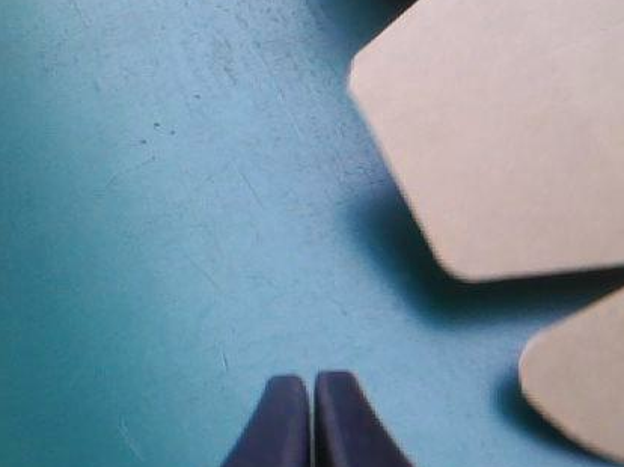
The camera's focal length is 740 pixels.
estimated 3D distance, the point at (240,130) to the point at (522,277) ... 6.9 inches
depth of the point at (139,213) ... 15.7 inches
the point at (474,461) camera depth ... 13.3 inches
the point at (240,130) depth ... 16.8 inches
